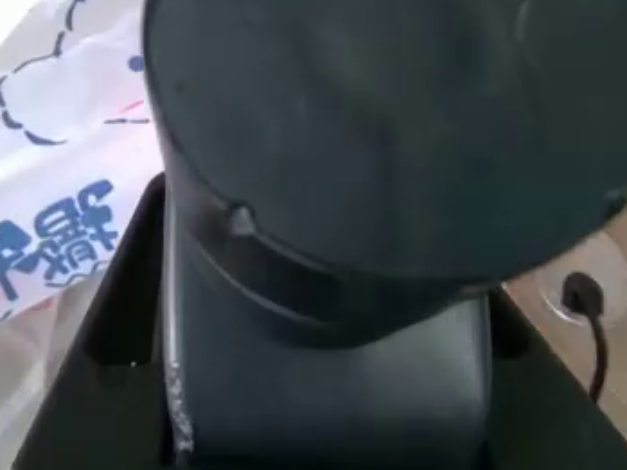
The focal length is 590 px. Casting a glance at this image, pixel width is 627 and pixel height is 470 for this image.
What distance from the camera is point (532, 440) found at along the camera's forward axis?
0.083m

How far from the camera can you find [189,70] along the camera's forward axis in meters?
0.047

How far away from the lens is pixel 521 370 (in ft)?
0.300

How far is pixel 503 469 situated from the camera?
0.078 metres

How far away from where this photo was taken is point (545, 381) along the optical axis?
0.300 ft
